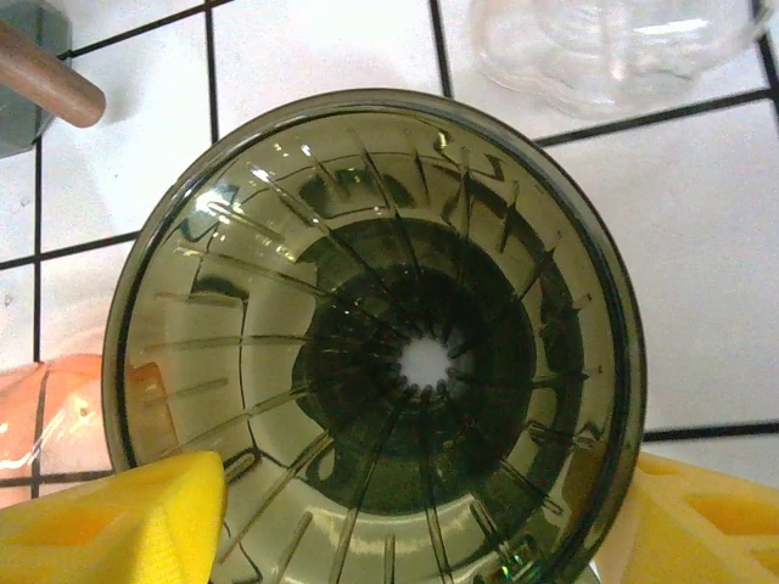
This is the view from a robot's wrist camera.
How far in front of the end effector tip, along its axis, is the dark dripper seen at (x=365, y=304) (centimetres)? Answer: ~6.1 centimetres.
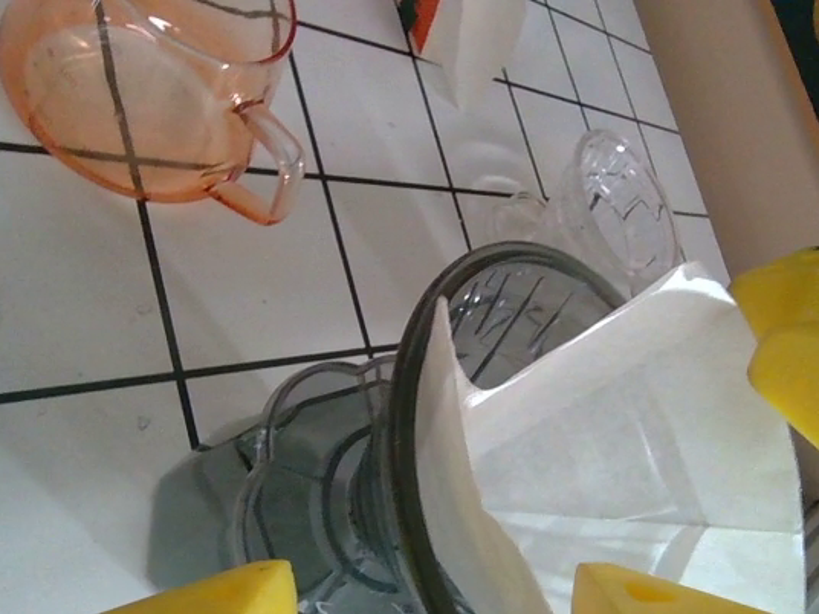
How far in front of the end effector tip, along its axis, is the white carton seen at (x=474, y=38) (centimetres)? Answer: ~36.3 centimetres.
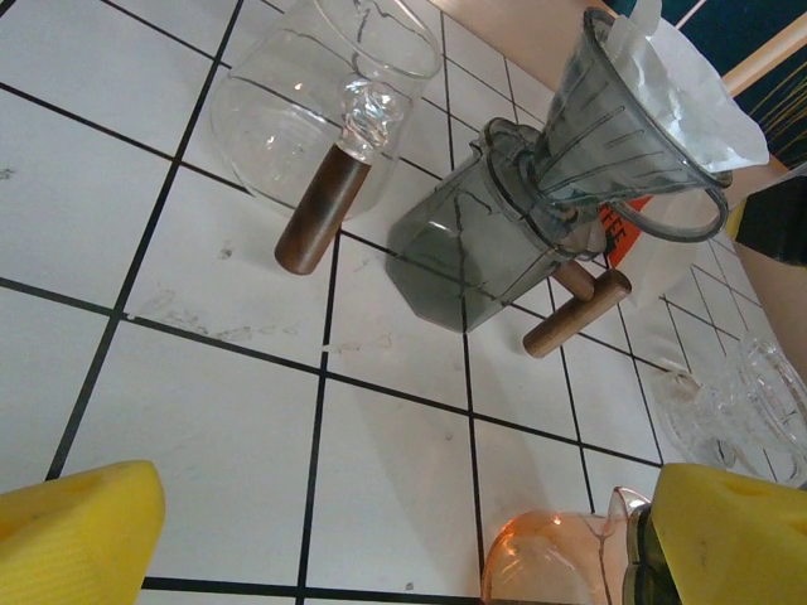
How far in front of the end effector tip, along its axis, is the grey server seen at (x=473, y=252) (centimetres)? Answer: ~19.4 centimetres.
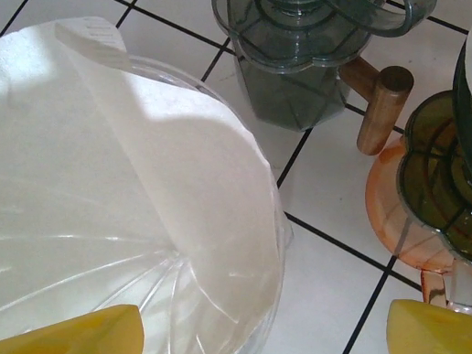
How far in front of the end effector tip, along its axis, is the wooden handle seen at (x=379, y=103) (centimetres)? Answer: ~13.3 centimetres.
